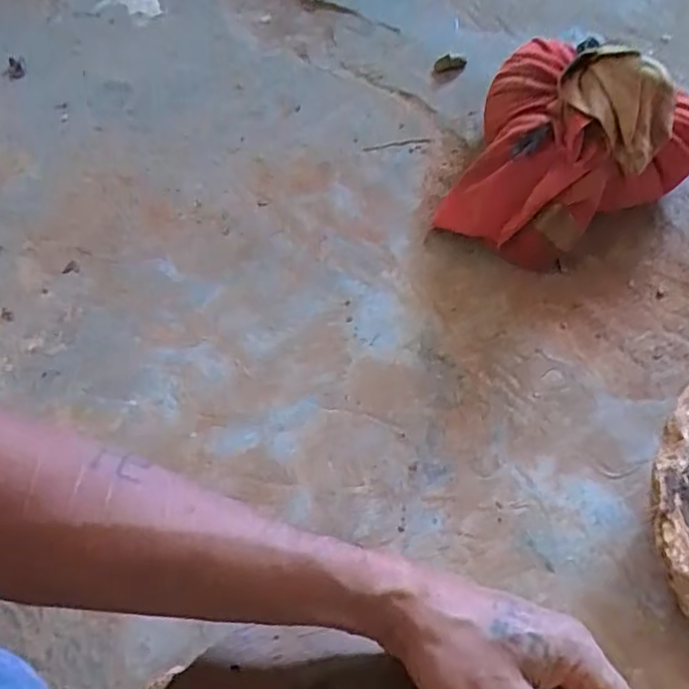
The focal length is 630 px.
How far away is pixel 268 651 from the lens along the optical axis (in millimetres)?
360

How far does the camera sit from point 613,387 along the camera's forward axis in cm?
47.5

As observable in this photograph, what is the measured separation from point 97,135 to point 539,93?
17.22 inches

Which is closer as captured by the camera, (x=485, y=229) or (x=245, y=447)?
(x=245, y=447)

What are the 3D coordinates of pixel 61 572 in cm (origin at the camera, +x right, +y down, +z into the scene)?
(-13.2, 10.6, 29.3)

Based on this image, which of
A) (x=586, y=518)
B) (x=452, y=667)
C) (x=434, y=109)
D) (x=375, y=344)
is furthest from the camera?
(x=434, y=109)

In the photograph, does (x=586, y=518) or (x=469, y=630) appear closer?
(x=469, y=630)

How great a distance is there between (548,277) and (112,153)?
1.433 feet

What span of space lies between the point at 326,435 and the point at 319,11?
1.633ft

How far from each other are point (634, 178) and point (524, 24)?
27.7 cm

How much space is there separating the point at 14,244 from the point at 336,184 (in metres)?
0.297

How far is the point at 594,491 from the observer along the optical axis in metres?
0.441

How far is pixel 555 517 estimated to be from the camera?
0.436 meters

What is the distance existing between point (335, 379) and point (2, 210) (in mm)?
368

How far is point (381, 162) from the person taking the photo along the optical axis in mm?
594

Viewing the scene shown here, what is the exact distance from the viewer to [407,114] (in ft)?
2.003

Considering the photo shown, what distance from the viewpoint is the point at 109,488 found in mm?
293

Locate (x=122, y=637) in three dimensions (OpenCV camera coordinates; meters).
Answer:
(-0.147, 0.195, 0.419)

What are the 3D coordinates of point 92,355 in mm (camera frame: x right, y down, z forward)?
(-205, 9, 512)

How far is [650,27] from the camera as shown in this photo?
64.1 centimetres

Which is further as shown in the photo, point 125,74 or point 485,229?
point 125,74

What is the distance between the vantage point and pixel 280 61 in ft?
2.119

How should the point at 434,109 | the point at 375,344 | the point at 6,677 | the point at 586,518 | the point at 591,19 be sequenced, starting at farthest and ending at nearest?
1. the point at 591,19
2. the point at 434,109
3. the point at 375,344
4. the point at 586,518
5. the point at 6,677
